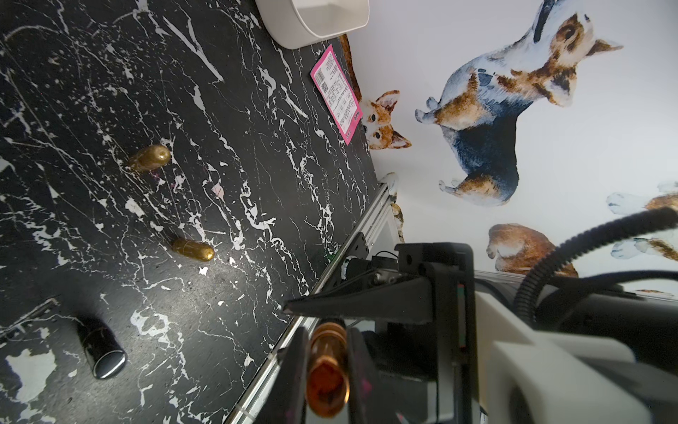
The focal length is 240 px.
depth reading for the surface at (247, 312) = 35.5 cm.
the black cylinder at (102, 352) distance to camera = 17.9 cm.
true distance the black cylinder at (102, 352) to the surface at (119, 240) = 10.2 cm.
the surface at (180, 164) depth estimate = 28.2 cm.
